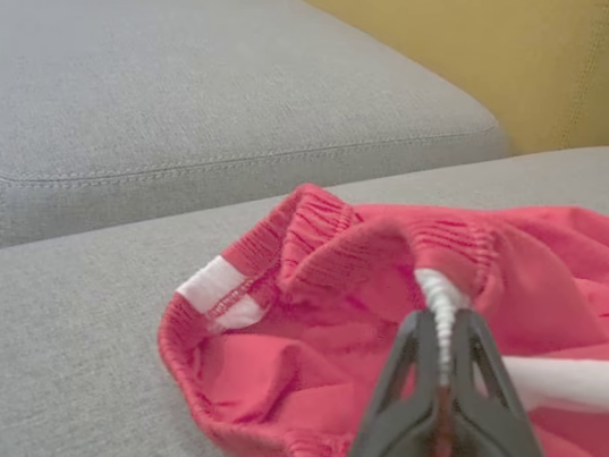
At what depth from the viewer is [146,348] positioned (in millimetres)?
236

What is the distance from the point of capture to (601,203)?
1.254ft

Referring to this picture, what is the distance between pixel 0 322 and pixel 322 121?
366mm

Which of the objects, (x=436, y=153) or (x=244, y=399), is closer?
(x=244, y=399)

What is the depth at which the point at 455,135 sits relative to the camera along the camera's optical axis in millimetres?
609

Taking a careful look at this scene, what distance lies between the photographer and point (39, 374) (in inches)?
8.83

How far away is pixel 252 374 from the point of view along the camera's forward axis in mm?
186

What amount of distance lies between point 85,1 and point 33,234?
0.438 m

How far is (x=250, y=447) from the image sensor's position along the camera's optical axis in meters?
0.177

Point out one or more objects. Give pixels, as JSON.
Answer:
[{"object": "gathered waistband", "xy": [304, 220]}]

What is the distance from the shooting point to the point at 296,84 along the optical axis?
1.973ft

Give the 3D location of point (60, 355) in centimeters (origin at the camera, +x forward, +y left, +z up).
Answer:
(23.4, 9.1, -4.9)

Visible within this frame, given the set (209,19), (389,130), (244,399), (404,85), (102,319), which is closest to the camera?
(244,399)

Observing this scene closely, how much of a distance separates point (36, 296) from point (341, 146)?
337 mm

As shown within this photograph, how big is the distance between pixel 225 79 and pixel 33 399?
42.7 cm

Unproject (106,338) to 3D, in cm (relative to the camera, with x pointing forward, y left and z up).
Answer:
(24.2, 7.7, -4.5)

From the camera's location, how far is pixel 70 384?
21.9 cm

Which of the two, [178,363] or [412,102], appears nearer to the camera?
[178,363]
